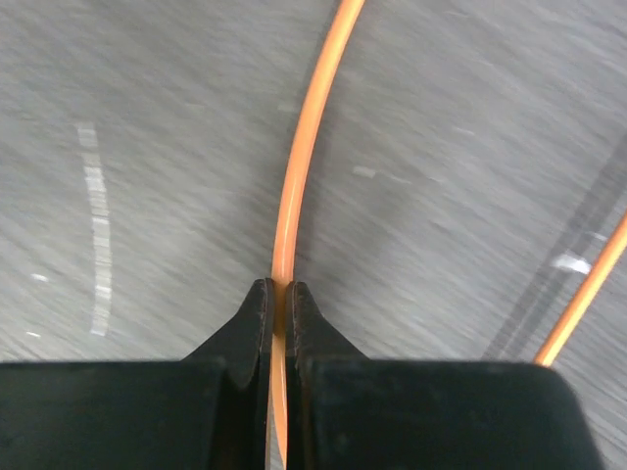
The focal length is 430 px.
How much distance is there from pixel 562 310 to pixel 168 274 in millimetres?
146

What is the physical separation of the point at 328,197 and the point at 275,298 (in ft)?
0.142

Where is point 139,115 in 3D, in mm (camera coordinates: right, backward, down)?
(-62, -147, -43)

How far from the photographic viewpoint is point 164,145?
0.149 meters

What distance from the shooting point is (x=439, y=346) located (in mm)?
161

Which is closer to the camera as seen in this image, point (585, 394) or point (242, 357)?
point (242, 357)

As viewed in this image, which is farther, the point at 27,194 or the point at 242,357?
the point at 27,194

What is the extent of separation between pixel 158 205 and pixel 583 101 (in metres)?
0.154

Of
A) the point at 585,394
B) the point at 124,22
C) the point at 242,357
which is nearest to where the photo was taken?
the point at 242,357

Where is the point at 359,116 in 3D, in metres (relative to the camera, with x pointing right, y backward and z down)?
(0.016, -0.150, -0.042)

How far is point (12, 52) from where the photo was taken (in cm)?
14.4

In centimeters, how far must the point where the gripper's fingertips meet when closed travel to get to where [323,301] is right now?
1.9

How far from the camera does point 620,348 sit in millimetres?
163

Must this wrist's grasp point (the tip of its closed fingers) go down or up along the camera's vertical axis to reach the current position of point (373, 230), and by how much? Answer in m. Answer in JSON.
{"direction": "up", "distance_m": 0.021}

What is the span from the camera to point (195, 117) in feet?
0.486

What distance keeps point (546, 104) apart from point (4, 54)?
0.628 feet

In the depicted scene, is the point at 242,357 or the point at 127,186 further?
the point at 127,186

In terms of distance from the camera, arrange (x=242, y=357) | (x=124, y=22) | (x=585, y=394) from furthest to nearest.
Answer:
1. (x=585, y=394)
2. (x=124, y=22)
3. (x=242, y=357)

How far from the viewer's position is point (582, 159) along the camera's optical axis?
154mm

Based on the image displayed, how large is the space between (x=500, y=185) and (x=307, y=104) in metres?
0.074

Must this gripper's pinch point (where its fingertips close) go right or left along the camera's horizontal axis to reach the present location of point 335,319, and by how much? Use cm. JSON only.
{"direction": "right", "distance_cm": 2.0}

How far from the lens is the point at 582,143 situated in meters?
0.153

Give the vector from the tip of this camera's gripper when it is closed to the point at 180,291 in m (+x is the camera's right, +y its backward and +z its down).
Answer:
(-0.037, -0.007, 0.001)

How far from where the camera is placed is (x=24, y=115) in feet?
0.480

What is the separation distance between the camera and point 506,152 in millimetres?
153

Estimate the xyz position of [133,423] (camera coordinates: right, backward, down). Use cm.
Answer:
(-1.3, -3.0, 1.4)

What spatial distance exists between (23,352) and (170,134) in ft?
0.338
